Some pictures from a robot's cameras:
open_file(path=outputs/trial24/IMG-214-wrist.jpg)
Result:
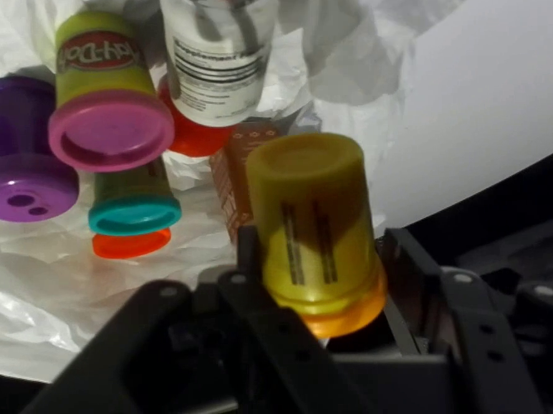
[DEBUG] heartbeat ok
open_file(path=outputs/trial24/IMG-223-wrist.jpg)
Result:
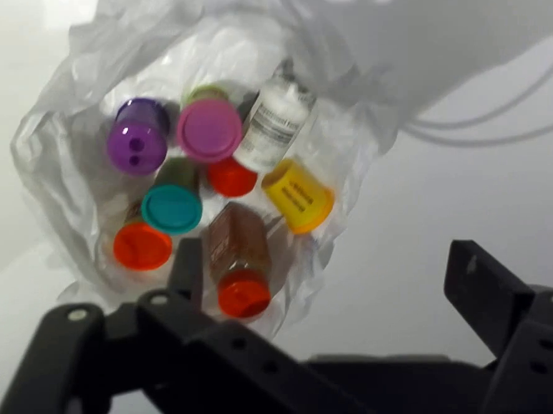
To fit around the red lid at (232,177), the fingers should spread 4.3 centimeters.
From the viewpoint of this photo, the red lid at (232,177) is 39.4 centimeters away.
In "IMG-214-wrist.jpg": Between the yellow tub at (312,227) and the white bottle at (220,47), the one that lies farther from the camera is the white bottle.
